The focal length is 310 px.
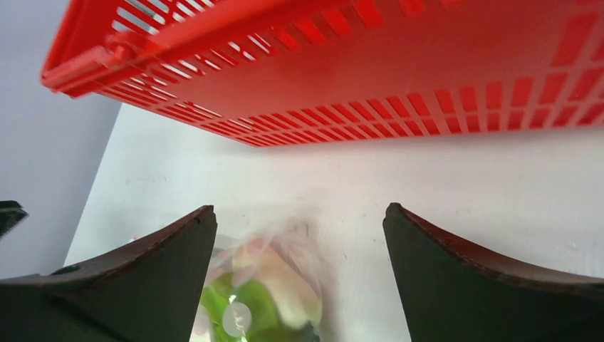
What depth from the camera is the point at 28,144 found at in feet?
2.14

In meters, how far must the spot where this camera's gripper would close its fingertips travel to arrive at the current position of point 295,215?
0.22

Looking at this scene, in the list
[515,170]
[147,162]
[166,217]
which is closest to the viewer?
[515,170]

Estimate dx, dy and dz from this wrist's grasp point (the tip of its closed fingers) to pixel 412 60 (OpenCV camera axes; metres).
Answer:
(0.062, -0.080, 0.019)

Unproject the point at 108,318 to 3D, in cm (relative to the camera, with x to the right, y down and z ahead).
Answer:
(-4.2, 3.2, 6.7)

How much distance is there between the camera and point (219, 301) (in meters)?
0.27

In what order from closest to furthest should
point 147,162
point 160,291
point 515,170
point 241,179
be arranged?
1. point 160,291
2. point 515,170
3. point 241,179
4. point 147,162

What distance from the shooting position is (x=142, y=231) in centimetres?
53.6

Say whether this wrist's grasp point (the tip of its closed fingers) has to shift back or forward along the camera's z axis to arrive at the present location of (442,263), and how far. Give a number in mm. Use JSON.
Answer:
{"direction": "back", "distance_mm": 61}

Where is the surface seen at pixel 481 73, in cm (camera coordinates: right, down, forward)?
(10.1, -5.7, 17.2)

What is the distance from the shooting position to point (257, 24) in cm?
13.8

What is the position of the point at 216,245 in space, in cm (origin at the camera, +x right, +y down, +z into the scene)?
(-11.8, 9.9, 42.5)

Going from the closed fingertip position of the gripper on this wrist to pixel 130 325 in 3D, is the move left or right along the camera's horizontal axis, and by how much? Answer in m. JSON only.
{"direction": "left", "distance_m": 0.041}

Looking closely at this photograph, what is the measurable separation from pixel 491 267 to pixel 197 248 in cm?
10.0

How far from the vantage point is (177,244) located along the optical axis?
0.10 meters

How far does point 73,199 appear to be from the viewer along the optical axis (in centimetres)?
72.4

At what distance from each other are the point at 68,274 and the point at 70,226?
0.83 metres

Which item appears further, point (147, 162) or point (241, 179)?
point (147, 162)

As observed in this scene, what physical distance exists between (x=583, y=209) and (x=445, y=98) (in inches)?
5.37

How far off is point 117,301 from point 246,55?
5.94 inches

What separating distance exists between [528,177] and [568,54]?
0.436 feet

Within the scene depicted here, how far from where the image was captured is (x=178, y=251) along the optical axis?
0.10 m

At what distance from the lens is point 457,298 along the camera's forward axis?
0.262ft

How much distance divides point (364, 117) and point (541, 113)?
12.6 cm

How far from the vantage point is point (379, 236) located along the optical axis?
0.30m

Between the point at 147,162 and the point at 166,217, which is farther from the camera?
the point at 147,162

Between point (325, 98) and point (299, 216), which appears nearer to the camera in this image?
point (325, 98)
